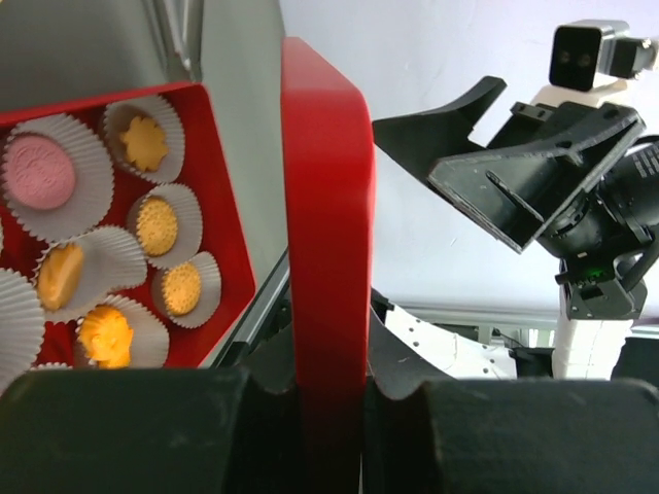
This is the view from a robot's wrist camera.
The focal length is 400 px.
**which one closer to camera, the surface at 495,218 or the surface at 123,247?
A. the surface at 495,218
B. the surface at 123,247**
A

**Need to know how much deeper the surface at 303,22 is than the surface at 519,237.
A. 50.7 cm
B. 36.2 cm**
B

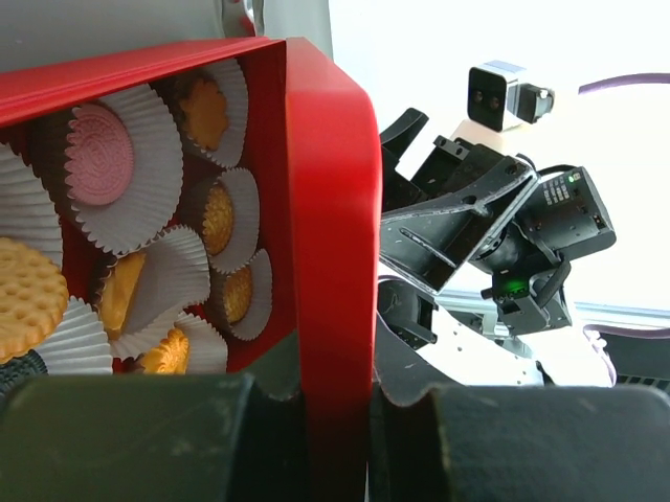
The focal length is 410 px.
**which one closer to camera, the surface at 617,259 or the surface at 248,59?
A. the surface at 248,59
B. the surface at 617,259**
A

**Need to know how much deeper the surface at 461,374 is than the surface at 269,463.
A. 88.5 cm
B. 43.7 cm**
B

